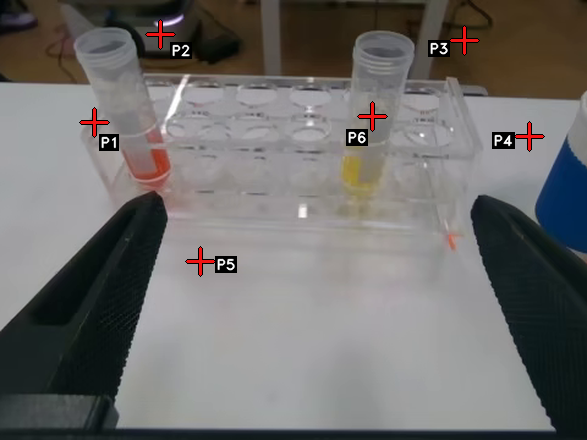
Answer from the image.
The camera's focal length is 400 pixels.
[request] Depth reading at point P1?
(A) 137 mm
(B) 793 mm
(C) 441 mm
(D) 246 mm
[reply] D
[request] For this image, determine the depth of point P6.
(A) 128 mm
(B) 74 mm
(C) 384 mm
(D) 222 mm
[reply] D
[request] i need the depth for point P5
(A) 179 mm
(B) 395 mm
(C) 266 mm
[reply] C
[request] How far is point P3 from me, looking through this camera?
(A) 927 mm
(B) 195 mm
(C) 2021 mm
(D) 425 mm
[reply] C
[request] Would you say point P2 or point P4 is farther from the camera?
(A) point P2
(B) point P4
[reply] A
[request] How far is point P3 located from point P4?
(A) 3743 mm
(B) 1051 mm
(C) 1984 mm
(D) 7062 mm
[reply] C
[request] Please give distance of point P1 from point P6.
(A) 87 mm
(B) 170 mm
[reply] B
